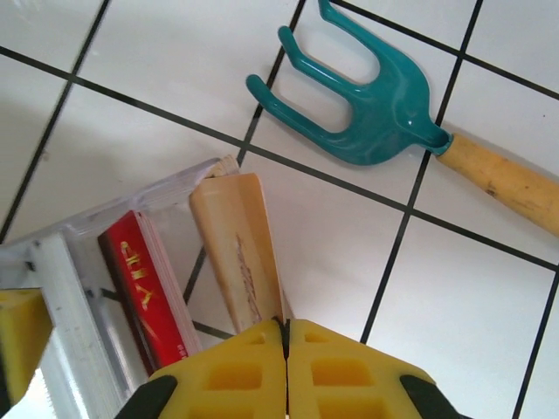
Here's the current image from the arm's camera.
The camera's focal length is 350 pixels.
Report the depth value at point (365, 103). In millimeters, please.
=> The camera is 190 millimeters from point (365, 103).
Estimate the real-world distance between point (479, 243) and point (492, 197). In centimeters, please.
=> I'd say 2.8 centimeters.
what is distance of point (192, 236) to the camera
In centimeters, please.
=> Looks like 18.5 centimeters.
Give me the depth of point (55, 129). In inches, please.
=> Approximately 7.2 inches.
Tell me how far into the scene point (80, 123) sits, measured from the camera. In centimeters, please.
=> That's 18.4 centimeters.
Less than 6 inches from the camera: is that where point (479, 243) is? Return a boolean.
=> false
